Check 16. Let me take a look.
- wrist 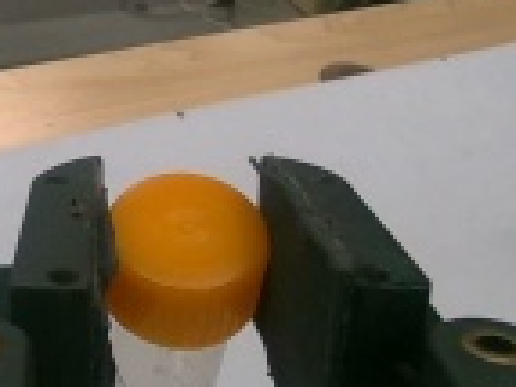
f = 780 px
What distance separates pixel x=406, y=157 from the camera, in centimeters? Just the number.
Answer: 45.1
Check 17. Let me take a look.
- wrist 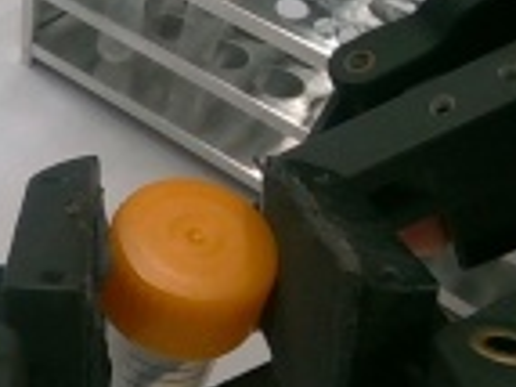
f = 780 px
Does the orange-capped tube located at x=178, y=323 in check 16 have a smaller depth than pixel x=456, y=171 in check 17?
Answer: Yes
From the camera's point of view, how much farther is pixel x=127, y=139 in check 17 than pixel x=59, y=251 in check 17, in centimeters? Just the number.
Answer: 22.6
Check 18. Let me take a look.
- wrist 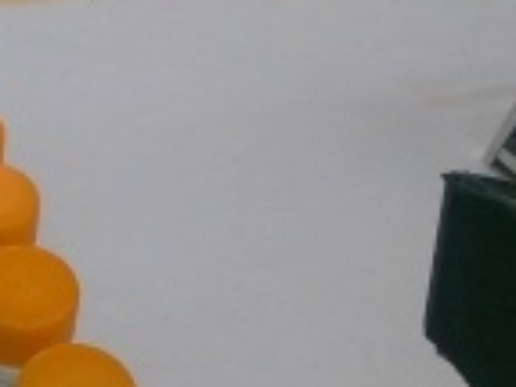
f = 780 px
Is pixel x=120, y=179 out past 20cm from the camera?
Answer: Yes
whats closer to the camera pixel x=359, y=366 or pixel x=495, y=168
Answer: pixel x=359, y=366
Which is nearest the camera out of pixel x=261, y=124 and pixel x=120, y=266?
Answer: pixel x=120, y=266
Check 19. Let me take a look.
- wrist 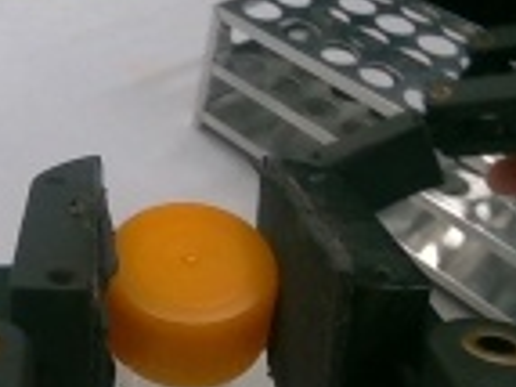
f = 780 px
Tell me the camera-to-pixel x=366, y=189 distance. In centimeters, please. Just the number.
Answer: 22.8
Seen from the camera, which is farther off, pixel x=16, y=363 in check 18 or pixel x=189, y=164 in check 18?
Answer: pixel x=189, y=164 in check 18
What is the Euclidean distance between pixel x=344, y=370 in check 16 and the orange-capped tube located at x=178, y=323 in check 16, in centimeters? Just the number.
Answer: 2.1
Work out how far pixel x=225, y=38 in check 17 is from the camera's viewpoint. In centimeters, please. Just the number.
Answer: 29.3
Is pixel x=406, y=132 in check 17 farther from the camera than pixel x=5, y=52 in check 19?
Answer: No
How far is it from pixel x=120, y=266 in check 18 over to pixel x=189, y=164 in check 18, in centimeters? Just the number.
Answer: 7.6
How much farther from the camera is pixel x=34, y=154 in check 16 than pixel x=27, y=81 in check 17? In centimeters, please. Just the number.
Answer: 6.9
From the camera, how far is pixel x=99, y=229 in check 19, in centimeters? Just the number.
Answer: 9.2
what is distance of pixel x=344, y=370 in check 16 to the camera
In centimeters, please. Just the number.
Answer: 8.2
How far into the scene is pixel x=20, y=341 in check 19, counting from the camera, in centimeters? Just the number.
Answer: 7.0
